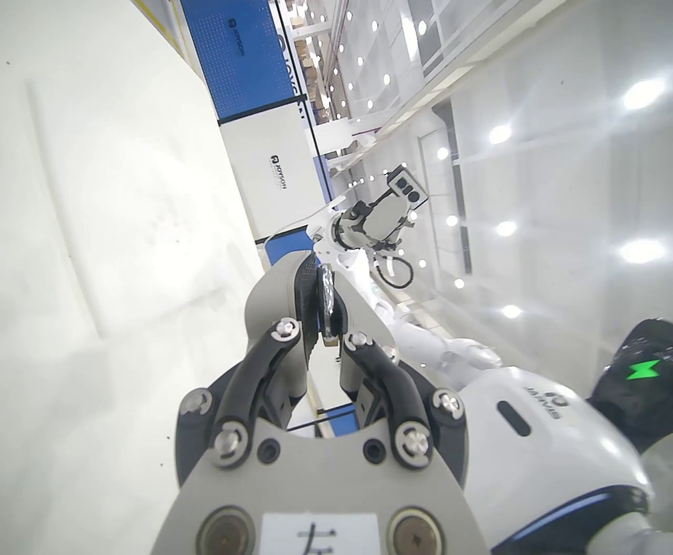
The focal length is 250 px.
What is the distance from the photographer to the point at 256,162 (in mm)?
2979

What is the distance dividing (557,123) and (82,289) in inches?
328.24

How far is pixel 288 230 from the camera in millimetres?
3296

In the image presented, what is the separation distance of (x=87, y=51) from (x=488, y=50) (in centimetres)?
810.7

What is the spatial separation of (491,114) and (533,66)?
1.299 metres

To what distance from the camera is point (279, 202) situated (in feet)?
10.348

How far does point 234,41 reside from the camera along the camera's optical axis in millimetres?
2561

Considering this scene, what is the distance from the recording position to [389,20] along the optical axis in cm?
648.3

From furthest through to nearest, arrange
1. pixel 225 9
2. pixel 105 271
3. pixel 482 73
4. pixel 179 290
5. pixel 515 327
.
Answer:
pixel 515 327 → pixel 482 73 → pixel 225 9 → pixel 179 290 → pixel 105 271

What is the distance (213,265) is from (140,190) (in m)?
0.167

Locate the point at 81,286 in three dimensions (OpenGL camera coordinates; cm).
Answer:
(-17.9, -0.6, -17.3)

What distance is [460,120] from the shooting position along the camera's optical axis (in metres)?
7.114

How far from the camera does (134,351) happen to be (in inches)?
8.25

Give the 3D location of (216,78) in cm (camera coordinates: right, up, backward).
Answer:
(-122.4, 221.4, -267.0)

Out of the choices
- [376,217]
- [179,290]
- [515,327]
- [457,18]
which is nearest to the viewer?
[179,290]

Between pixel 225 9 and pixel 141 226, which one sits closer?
pixel 141 226

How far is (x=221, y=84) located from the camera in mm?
2694

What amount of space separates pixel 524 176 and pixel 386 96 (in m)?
4.871

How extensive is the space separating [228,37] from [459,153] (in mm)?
7058

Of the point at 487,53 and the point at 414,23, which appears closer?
the point at 487,53

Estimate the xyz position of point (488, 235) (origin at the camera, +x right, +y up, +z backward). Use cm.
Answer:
(478.6, 124.9, -730.6)

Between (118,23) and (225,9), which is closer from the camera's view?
(118,23)

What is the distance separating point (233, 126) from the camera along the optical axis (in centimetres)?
284.1
